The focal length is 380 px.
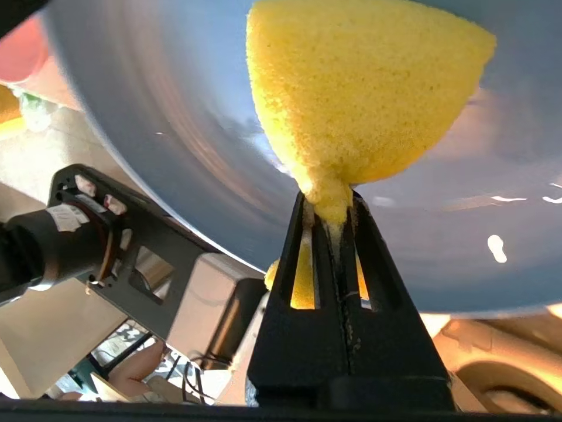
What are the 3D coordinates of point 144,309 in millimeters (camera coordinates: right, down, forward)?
(-172, 124, 479)

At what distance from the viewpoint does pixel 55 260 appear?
0.411m

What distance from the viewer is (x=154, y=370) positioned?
212.1cm

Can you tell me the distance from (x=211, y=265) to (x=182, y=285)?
0.052 m

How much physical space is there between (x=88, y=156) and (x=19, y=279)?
5.414 feet

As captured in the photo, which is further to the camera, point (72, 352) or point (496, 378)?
point (72, 352)

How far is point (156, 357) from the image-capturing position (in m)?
2.167

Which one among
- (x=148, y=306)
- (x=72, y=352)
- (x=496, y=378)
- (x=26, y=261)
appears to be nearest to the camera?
(x=26, y=261)

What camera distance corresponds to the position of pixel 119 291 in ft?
1.613

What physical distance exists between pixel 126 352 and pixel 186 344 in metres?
1.929

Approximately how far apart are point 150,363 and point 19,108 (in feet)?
4.764

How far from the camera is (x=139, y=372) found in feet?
6.590

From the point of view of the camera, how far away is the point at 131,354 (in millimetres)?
2113

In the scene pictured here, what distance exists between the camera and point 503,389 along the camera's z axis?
103.2 cm

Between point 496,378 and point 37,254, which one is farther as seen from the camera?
point 496,378

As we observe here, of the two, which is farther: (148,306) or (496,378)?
(496,378)

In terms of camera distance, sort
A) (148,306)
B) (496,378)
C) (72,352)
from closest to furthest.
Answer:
1. (148,306)
2. (496,378)
3. (72,352)

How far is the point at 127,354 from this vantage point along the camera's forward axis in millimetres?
2096

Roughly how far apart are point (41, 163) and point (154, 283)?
1.985 m

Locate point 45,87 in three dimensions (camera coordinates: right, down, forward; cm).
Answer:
(-23.7, -12.5, 38.6)

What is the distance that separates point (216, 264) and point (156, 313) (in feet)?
0.392

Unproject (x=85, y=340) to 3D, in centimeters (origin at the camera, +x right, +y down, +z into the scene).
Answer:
(-83.2, 55.4, 162.9)

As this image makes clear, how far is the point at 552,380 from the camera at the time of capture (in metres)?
1.070
